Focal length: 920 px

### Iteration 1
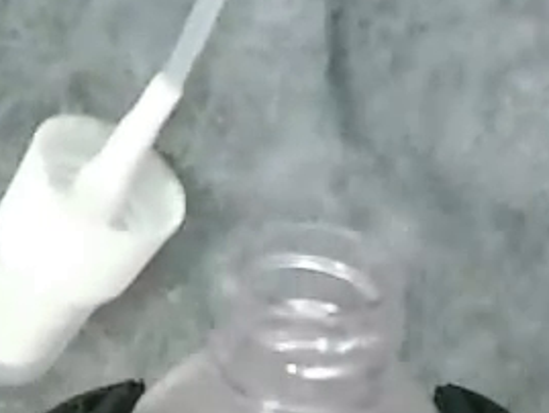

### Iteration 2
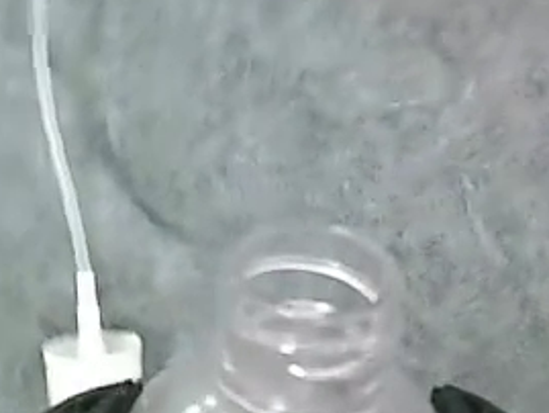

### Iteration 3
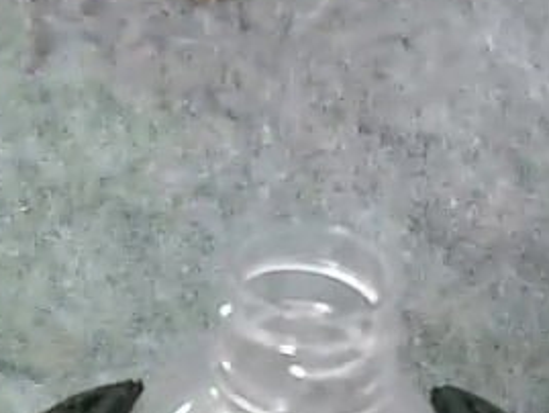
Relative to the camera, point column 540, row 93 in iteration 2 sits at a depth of 236 millimetres.
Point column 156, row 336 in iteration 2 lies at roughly 230 millimetres from the camera.
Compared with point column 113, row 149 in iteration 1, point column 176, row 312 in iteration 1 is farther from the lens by 23 millimetres.
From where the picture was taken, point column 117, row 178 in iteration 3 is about 234 millimetres away.
